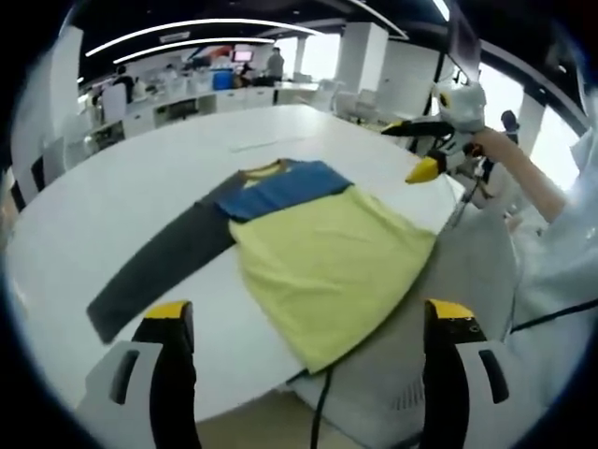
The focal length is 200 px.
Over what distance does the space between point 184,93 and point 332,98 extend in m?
1.887

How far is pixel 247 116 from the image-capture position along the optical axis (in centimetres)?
90.0

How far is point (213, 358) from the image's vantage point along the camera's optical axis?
17.5 cm

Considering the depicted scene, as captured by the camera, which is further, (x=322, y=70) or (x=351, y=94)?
(x=322, y=70)

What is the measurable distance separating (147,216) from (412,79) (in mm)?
5175

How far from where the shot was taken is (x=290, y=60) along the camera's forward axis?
14.963 ft

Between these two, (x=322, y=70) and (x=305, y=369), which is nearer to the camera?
(x=305, y=369)

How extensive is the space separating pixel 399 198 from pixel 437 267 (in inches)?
8.66

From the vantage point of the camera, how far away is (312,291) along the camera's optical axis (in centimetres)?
26.6

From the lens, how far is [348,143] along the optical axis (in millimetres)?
734

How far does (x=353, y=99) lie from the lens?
10.439 ft

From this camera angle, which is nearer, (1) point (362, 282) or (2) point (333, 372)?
(2) point (333, 372)

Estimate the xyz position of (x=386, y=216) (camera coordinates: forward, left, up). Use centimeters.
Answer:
(40.5, -17.1, 0.6)

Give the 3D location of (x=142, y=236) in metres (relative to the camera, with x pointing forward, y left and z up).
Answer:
(0.283, 0.318, -0.032)

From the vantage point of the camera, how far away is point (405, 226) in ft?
1.288

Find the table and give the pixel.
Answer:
[121, 187]

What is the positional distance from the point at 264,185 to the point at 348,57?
4.702 m

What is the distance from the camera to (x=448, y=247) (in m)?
0.371
